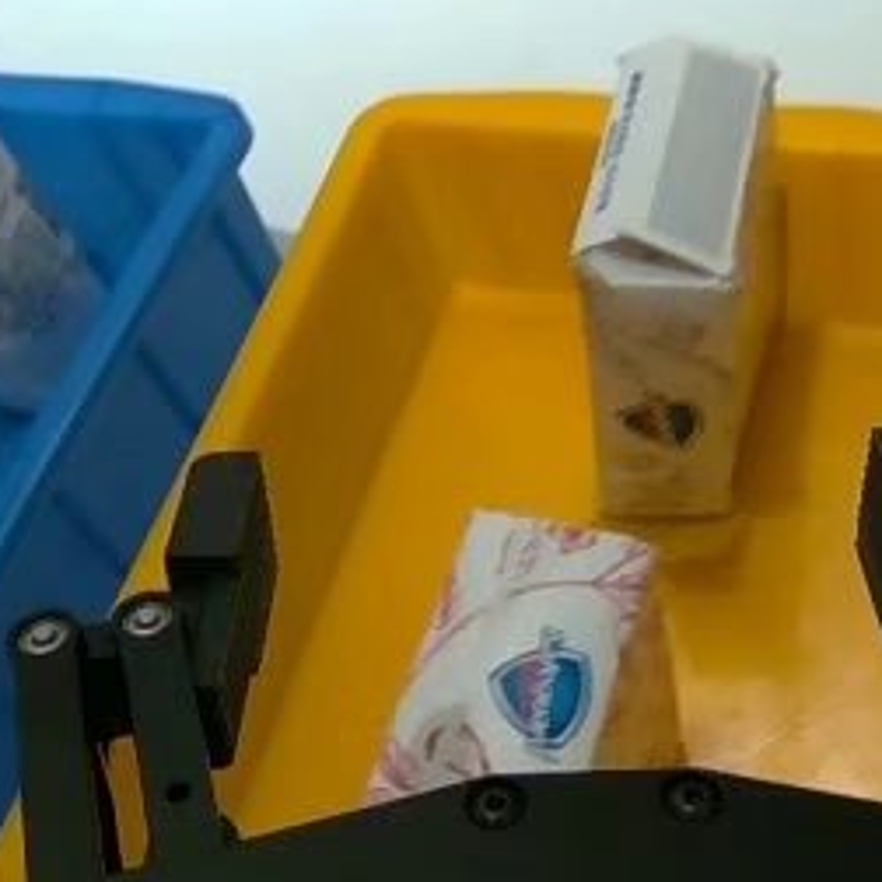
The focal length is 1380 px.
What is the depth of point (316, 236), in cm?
35.2
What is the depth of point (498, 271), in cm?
40.6
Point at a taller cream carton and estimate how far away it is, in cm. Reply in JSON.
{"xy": [670, 278], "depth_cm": 27.0}
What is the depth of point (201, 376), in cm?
38.9
